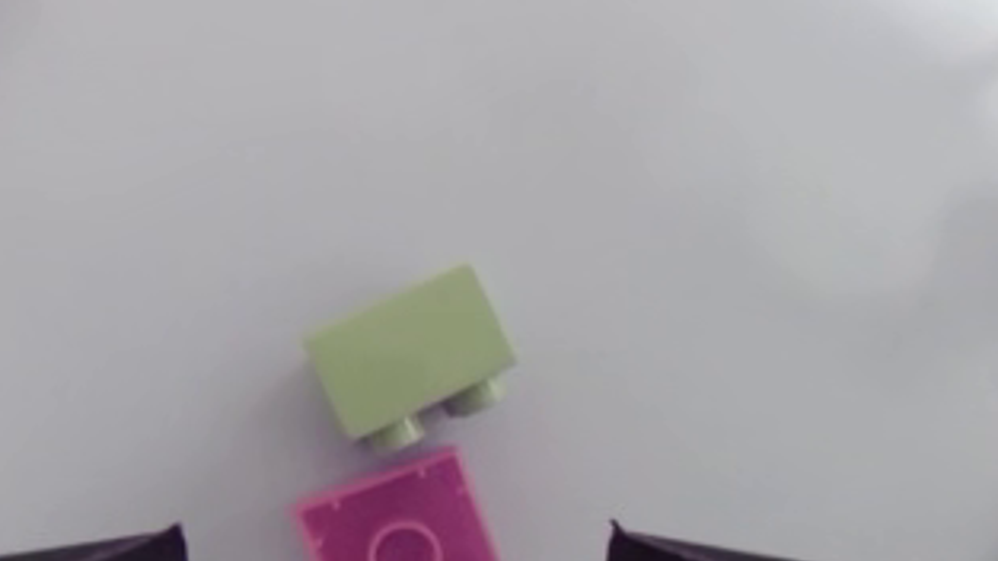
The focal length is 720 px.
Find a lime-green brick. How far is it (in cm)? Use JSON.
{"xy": [409, 355], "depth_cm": 11.9}
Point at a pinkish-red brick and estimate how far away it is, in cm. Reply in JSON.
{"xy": [400, 556], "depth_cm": 12.8}
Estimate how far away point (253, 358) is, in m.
0.148
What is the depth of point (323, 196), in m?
0.152
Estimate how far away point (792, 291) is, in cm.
15.5
